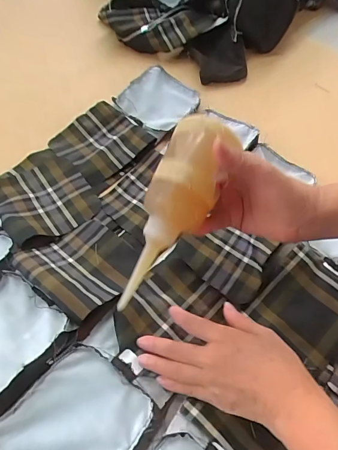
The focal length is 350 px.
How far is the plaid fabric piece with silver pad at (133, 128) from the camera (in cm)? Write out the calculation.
Endpoints: (77, 168), (179, 81)
Actual size ~ 22.2 cm
Size in the image = sqrt((179 - 77)**2 + (168 - 81)**2) = 134 px
Depth = focal length * actual size / size in the image = 350 * 22.2 / 134 = 58.0 cm
